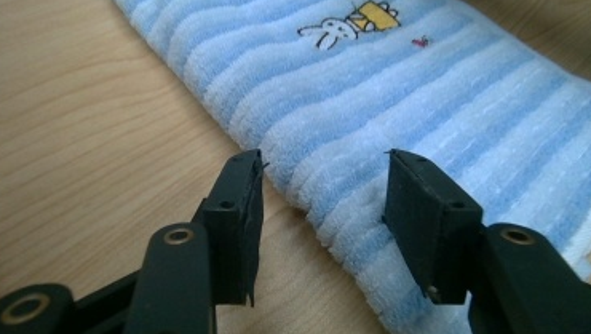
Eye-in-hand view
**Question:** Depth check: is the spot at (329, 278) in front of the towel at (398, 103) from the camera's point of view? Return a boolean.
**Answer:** true

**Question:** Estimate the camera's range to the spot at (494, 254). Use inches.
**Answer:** 2.5 in

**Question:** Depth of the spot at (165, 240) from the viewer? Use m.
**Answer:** 0.066 m

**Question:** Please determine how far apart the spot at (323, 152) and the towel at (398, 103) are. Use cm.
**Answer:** 4.7 cm

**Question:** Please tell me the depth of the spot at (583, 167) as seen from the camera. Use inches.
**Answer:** 5.5 in

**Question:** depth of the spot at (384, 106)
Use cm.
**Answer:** 14.3 cm

